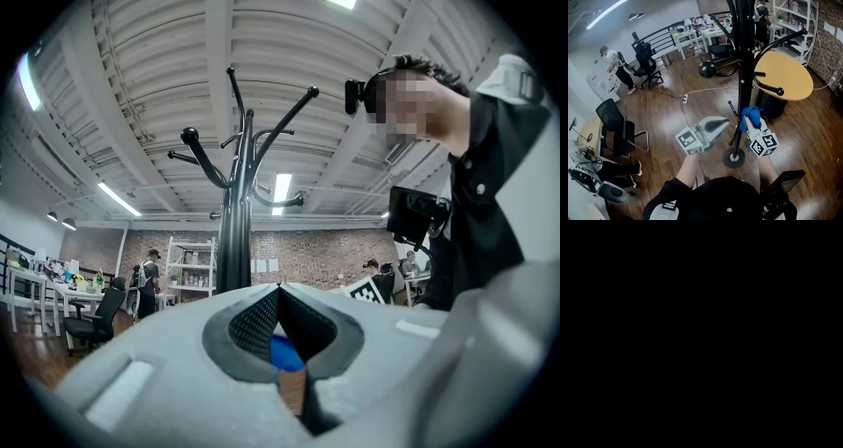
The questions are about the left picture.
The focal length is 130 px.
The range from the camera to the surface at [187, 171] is 2111mm.
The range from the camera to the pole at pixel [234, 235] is 199mm.
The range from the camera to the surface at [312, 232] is 3672mm.
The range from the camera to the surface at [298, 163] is 2264mm.
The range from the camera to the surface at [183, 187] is 2482mm.
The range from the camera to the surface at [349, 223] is 3920mm.
